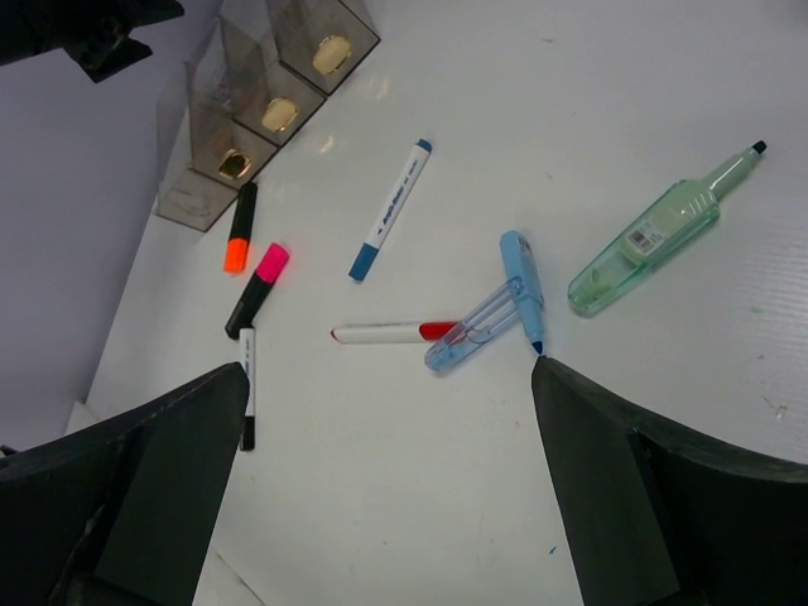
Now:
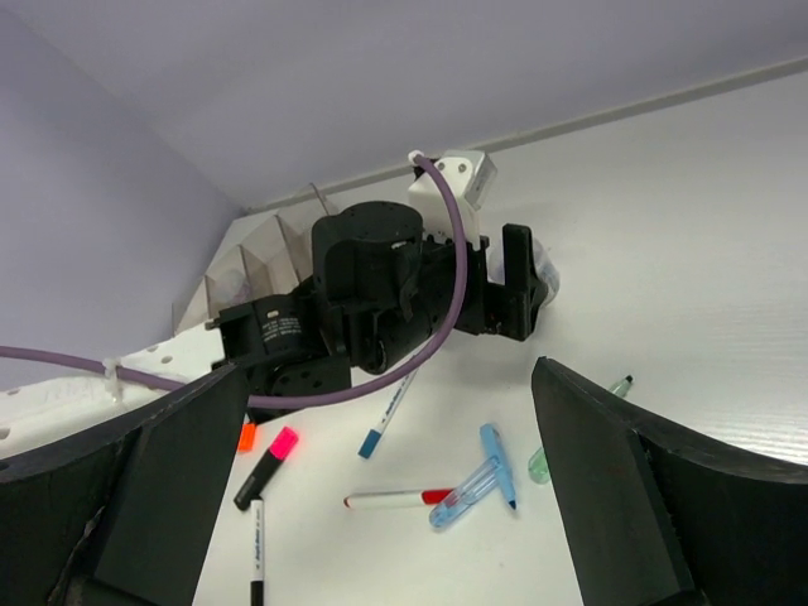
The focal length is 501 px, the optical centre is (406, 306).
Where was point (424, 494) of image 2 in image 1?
[423, 327]
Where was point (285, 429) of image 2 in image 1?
[273, 246]
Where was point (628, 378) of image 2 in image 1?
[757, 142]
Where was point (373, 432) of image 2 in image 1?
[366, 247]
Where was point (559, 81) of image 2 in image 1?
out of view
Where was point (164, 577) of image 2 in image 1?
on the gripper
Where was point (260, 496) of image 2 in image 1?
[251, 324]
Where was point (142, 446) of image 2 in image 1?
on the gripper
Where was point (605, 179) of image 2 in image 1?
out of view
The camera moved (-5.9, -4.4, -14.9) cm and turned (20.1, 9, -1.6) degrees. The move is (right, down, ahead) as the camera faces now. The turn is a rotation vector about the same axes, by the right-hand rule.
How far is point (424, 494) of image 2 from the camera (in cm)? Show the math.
Match in image 1: (423, 327)
Lens distortion: small
With the camera's turn undone = (423, 327) rotated by (-20.1, -9, 1.6) degrees = (338, 514)
Disparity in x = 338 − 424 = -86 px
Pixels from centre = 338 − 406 = -68 px
Depth = (focal length × move right − pixels from centre × move ahead) / disparity = (501 × (-5.9) − (-68) × (-14.9)) / (-86) = (-2955.9 − 1013.2) / (-86) = -3969.1 / (-86) = 46.2 cm
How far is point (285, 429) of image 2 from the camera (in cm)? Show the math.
Match in image 1: (273, 246)
Lens distortion: small
With the camera's turn undone = (273, 246) rotated by (-20.1, -9, 1.6) degrees = (179, 421)
Disparity in x = 179 − 285 = -106 px
Pixels from centre = 179 − 406 = -227 px
Depth = (focal length × move right − pixels from centre × move ahead) / disparity = (501 × (-5.9) − (-227) × (-14.9)) / (-106) = (-2955.9 − 3382.3) / (-106) = -6338.2 / (-106) = 59.8 cm
